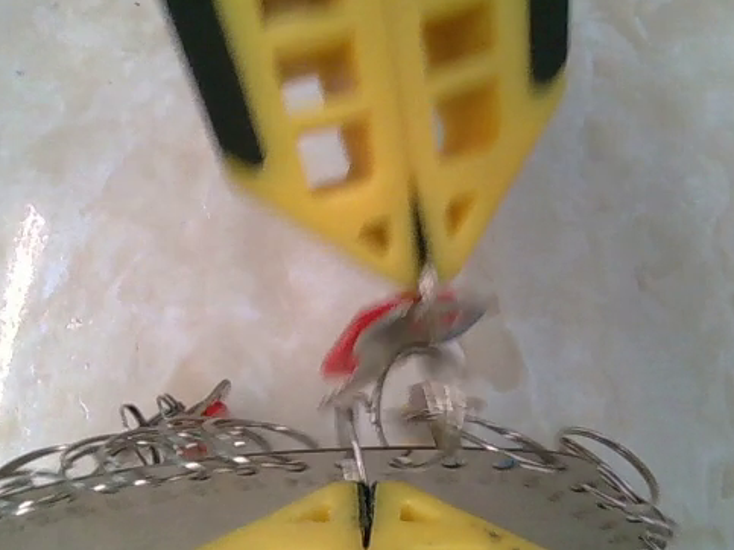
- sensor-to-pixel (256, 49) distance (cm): 7.3
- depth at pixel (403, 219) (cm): 9.0
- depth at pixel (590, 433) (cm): 22.6
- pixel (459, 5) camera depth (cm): 7.8
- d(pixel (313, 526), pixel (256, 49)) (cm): 6.0
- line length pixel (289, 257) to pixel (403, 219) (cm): 15.0
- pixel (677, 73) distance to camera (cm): 29.9
